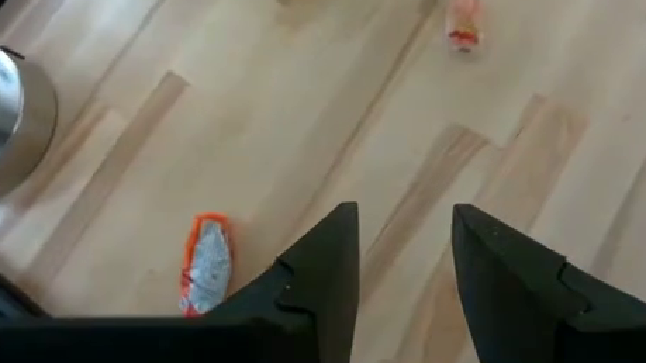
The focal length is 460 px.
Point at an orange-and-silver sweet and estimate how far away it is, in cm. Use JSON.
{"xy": [204, 265], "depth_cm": 31.1}
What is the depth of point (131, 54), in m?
0.384
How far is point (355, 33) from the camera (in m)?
0.364
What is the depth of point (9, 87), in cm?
35.2
